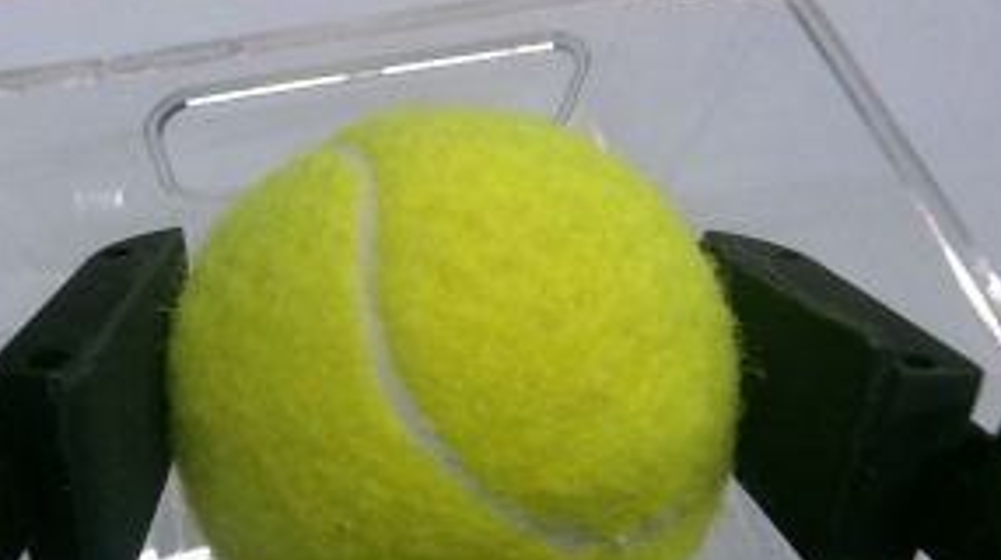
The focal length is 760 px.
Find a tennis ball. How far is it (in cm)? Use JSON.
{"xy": [456, 341], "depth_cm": 7.5}
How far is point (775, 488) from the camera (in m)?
0.092
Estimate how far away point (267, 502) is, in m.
0.082
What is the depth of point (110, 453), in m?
0.081
